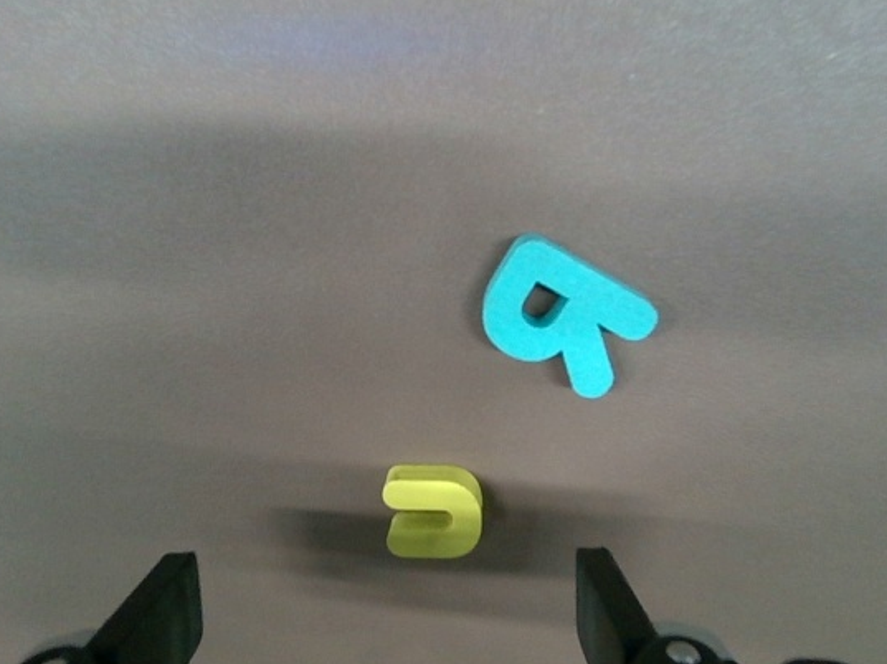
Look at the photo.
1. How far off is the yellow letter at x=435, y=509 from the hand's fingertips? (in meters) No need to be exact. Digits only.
0.02
